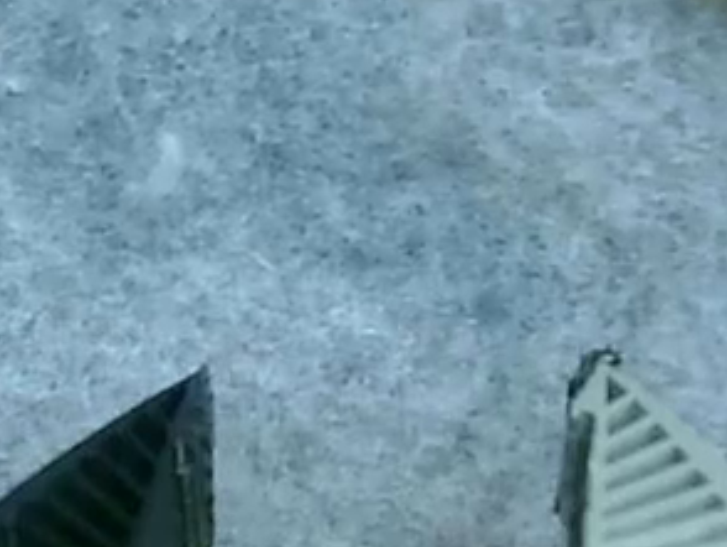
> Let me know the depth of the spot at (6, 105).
12.7 cm
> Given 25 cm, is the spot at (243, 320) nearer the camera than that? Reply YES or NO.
YES
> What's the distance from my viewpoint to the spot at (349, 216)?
13.4 cm
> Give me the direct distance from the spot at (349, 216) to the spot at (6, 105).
4.3 cm
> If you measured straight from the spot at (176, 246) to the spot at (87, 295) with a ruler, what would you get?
1.3 cm
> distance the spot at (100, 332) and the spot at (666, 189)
7.0 cm
